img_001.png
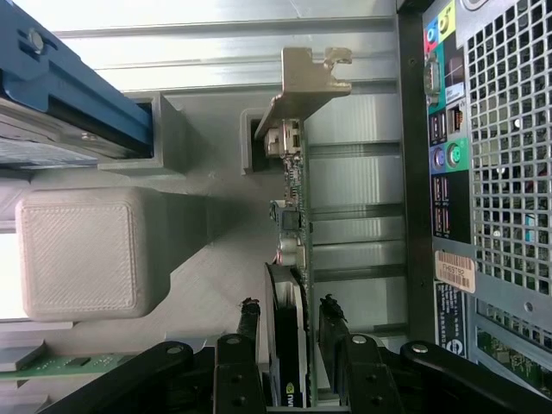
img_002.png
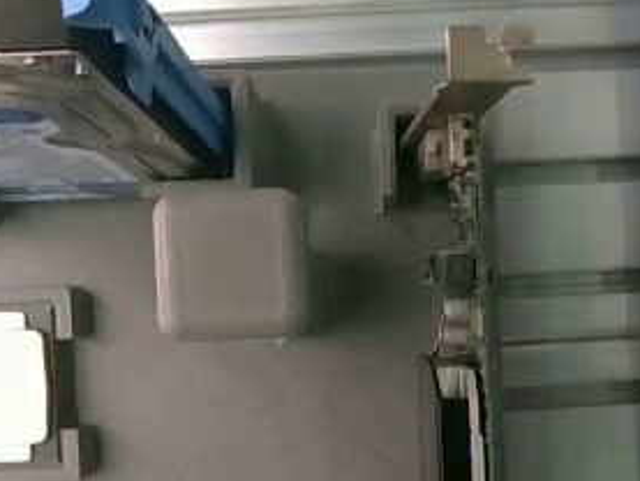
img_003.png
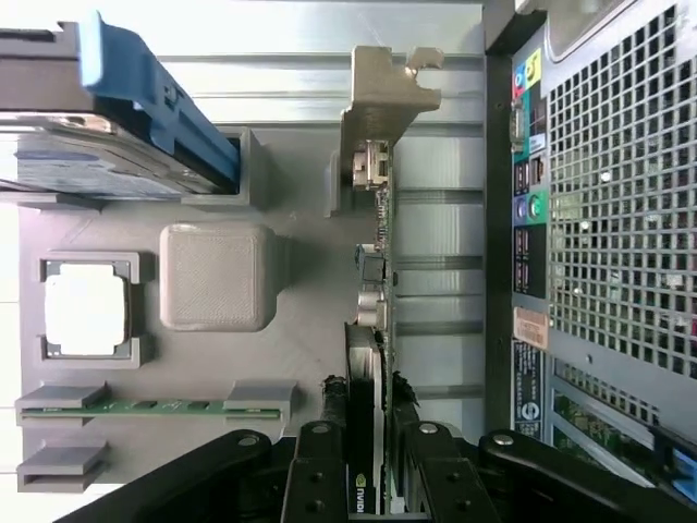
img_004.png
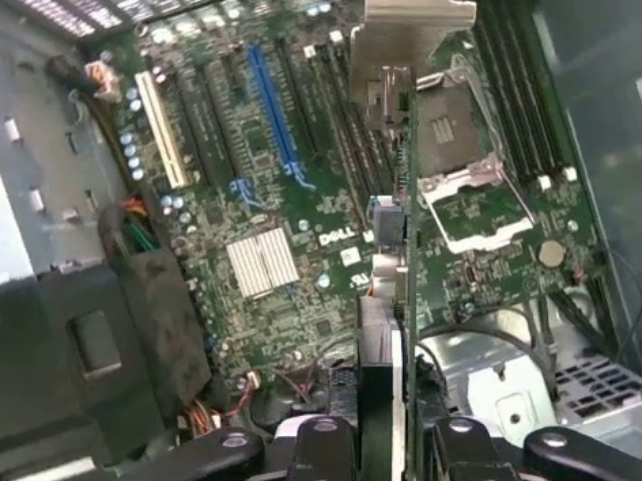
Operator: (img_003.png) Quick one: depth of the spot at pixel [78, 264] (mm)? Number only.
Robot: 241
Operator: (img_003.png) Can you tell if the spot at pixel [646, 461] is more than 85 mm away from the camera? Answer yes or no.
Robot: Yes
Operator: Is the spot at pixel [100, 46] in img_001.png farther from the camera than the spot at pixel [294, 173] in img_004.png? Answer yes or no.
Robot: No
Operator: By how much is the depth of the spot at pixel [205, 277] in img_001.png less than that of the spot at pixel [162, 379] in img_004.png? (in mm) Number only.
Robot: 98
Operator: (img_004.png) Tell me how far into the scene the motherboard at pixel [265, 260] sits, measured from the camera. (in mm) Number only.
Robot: 399
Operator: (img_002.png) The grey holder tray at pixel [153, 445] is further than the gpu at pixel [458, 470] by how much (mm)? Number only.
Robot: 84
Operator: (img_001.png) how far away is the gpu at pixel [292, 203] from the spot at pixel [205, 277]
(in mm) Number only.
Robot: 91
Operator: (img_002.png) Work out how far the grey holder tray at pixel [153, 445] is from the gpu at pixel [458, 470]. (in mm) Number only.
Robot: 126
